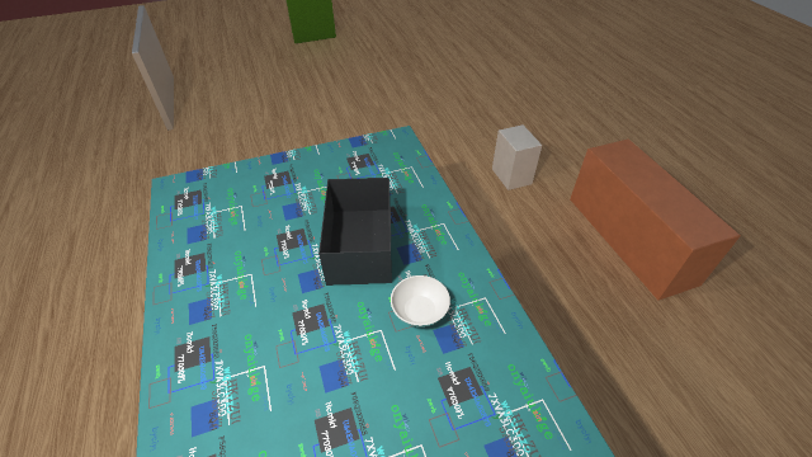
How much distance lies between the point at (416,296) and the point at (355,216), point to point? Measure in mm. 290
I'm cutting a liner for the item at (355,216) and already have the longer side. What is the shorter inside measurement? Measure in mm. 144
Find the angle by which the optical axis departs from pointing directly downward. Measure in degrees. 43
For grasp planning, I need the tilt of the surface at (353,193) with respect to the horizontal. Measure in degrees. 90
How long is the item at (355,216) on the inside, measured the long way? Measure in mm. 229
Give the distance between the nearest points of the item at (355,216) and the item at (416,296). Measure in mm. 31
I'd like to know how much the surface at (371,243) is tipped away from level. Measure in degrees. 0
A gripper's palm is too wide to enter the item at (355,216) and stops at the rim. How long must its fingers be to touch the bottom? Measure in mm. 108
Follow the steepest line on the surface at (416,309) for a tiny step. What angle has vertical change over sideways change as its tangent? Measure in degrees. 0
